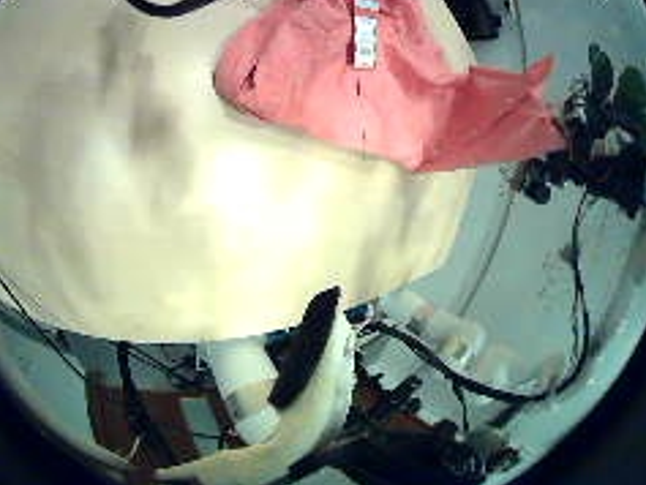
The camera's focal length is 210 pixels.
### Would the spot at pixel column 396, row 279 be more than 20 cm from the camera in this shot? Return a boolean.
True

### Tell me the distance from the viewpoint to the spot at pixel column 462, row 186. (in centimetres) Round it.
63 cm

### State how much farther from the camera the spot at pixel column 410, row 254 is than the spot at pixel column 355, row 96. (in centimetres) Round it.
34 cm

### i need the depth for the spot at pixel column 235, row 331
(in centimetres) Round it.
30 cm

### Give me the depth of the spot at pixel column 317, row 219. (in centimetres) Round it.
28 cm

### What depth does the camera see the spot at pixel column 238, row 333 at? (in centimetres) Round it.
30 cm

